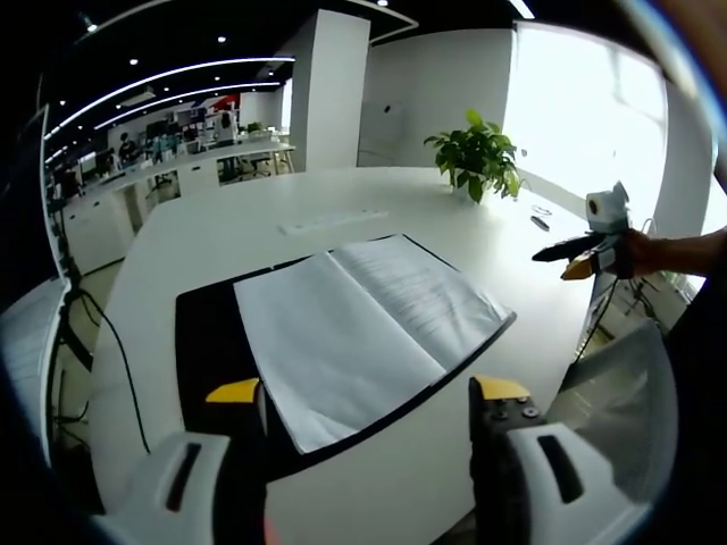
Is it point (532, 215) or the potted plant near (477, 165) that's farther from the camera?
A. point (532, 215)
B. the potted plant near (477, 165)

A

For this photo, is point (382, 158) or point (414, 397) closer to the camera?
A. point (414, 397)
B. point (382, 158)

A

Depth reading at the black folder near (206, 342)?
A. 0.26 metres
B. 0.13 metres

A

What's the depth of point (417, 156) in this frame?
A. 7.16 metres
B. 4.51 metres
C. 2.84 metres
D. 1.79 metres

C

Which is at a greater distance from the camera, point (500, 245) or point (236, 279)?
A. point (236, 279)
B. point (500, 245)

B

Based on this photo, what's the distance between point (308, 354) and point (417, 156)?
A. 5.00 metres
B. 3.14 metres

B

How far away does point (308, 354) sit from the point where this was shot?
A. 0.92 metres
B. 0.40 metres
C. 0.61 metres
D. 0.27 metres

D

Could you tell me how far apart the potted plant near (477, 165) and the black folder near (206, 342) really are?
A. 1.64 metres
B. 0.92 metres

B

